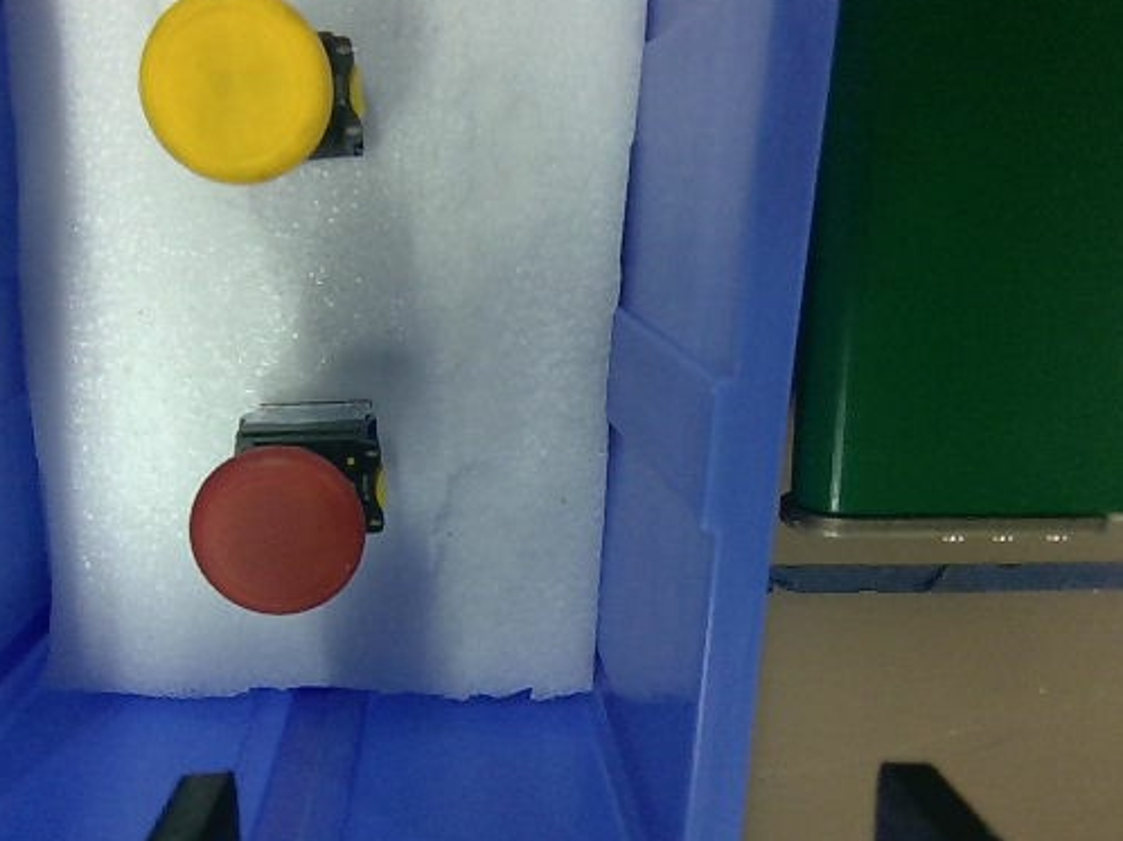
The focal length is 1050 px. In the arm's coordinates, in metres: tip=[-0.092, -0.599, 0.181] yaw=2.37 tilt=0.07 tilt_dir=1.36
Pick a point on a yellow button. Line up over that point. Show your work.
Yellow button: at (233, 66)
Spot straight below the gripper: (495, 531)
Offset right in the picture: about -0.054 m
Offset up in the picture: about 0.119 m
Picture right, in the arm's axes = (cos(yaw), sin(yaw)) = (cos(2.37), sin(2.37)) = (-0.717, 0.697)
Picture up, in the arm's axes = (-sin(yaw), cos(yaw)) = (-0.697, -0.717)
Move = offset right * picture right + offset up * picture up = -0.054 * (-0.717, 0.697) + 0.119 * (-0.697, -0.717) = (-0.044, -0.123) m
New position = tip + move = (-0.092, -0.599) + (-0.044, -0.123) = (-0.136, -0.722) m
Length of the move = sqrt((-0.044)^2 + (-0.123)^2) = 0.131 m
Lined up already (within 0.02 m)? 0.131 >= 0.02, so no
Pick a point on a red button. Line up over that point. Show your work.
Red button: at (278, 524)
Spot straight below the gripper: (495, 531)
Offset right in the picture: about -0.051 m
Offset up in the picture: about 0.024 m
Picture right, in the arm's axes = (cos(yaw), sin(yaw)) = (cos(2.37), sin(2.37)) = (-0.717, 0.697)
Picture up, in the arm's axes = (-sin(yaw), cos(yaw)) = (-0.697, -0.717)
Move = offset right * picture right + offset up * picture up = -0.051 * (-0.717, 0.697) + 0.024 * (-0.697, -0.717) = (0.020, -0.053) m
New position = tip + move = (-0.092, -0.599) + (0.020, -0.053) = (-0.072, -0.652) m
Length of the move = sqrt(0.020^2 + (-0.053)^2) = 0.057 m
Lined up already (within 0.02 m)? 0.057 >= 0.02, so no
